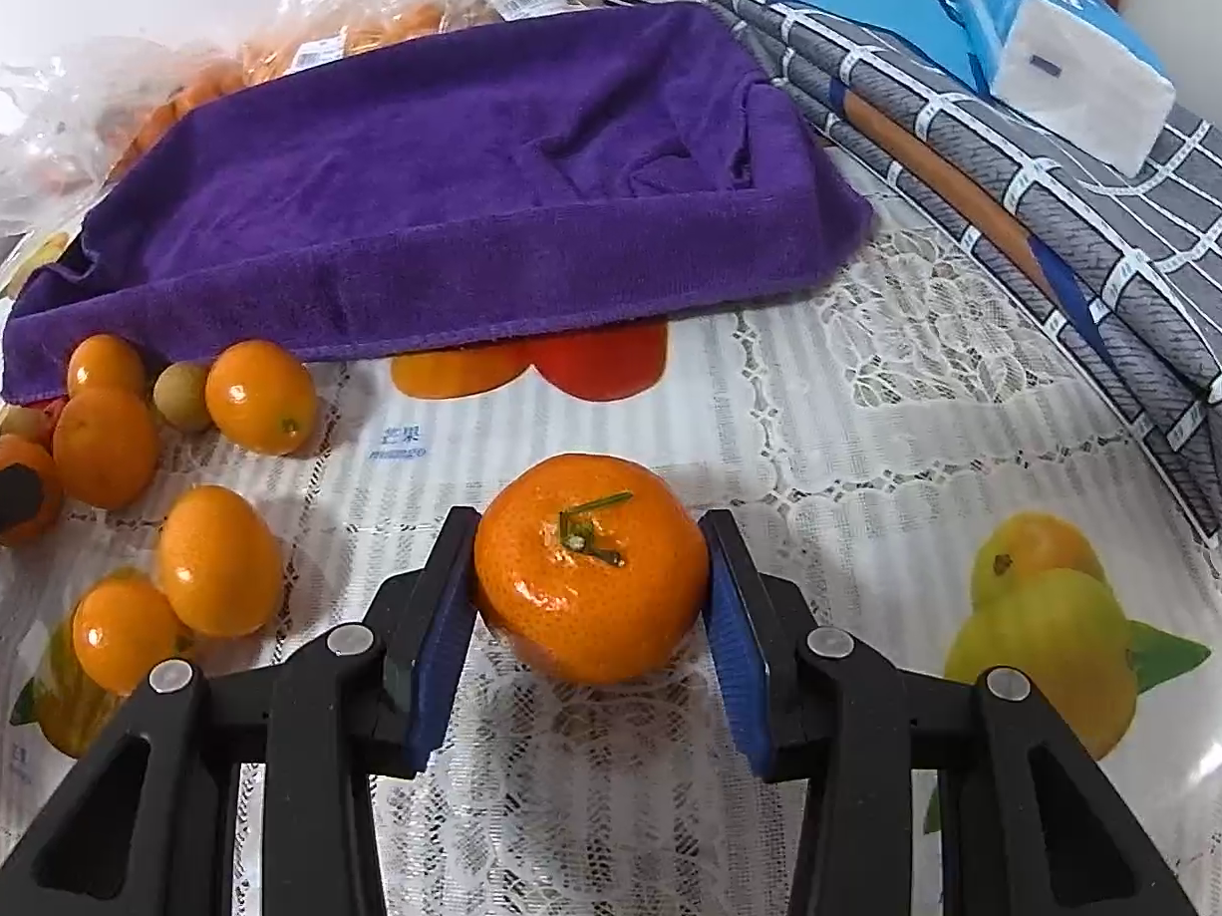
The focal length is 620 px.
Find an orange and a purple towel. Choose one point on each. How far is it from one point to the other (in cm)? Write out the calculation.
Orange: at (591, 565), depth ≈ 9.3 cm
Purple towel: at (597, 165), depth ≈ 22.6 cm
Offset in the image plane ≈ 10.9 cm
Depth offset = 22.6 - 9.3 = 13.3 cm
Distance = √(offset in the image plane² + depth offset²) = √(10.9² + 13.3²) = 17.2 cm
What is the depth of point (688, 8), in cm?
27.6
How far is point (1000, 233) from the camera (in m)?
0.158
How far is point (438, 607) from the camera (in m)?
0.087
